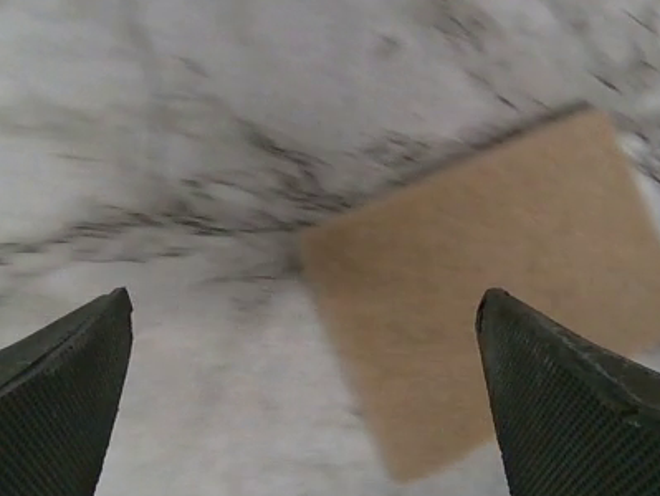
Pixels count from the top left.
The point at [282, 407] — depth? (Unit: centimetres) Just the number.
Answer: 23.3
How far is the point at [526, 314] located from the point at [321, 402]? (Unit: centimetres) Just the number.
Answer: 12.7
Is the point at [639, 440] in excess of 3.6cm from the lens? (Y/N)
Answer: Y
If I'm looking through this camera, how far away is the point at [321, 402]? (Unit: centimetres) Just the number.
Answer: 23.7
